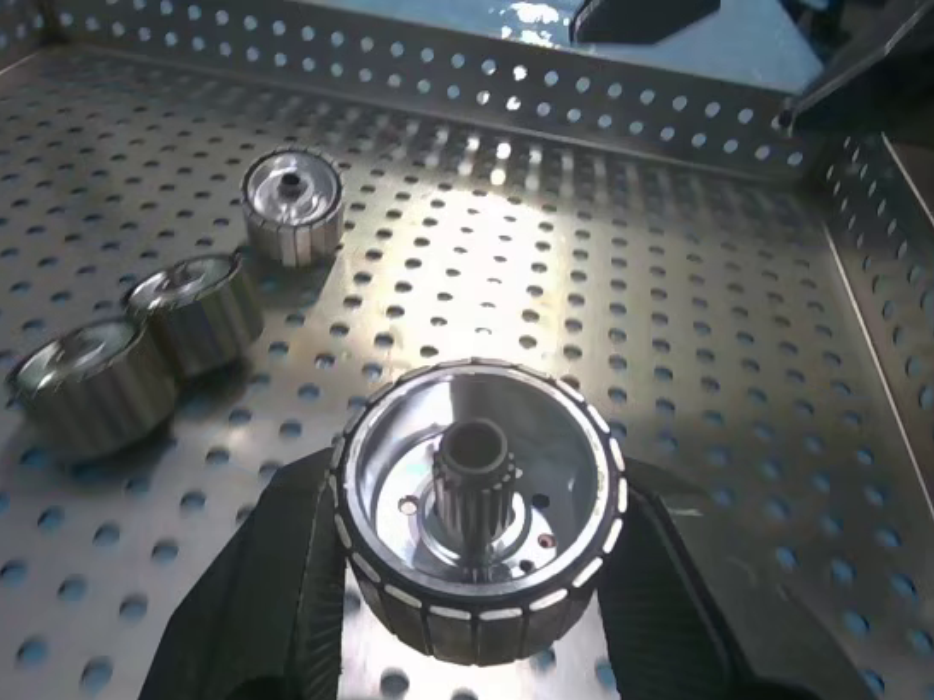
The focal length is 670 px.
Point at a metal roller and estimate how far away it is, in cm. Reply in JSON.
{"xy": [197, 306], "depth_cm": 18.0}
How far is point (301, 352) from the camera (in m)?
0.21
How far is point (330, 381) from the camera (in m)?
0.20
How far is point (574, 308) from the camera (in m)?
0.24
